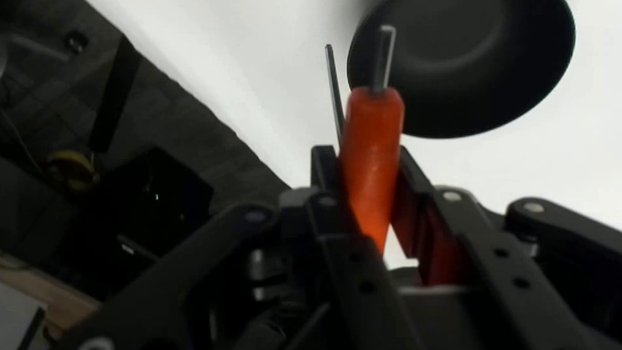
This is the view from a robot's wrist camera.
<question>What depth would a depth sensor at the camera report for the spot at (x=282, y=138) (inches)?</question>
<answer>22.2 inches</answer>
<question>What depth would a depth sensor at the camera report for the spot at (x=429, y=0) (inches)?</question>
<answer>15.9 inches</answer>
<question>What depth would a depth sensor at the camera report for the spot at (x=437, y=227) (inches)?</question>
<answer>5.1 inches</answer>
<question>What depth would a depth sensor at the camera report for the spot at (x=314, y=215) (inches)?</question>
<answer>4.8 inches</answer>
